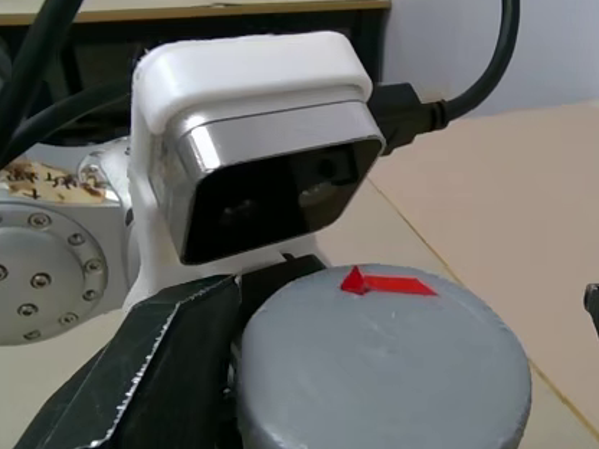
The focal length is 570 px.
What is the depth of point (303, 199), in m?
0.121
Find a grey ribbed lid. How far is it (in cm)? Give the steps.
Position in the image: (380, 379)
Opposite edges: (239, 394), (530, 394)
Size in pixels = 530 − 239 = 291 px
Real size ≈ 4.4 cm
Depth = focal length × real size ÷ size in pixels = 570 × 4.4 ÷ 291 = 8.6 cm
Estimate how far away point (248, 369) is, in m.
0.087
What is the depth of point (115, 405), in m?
0.060
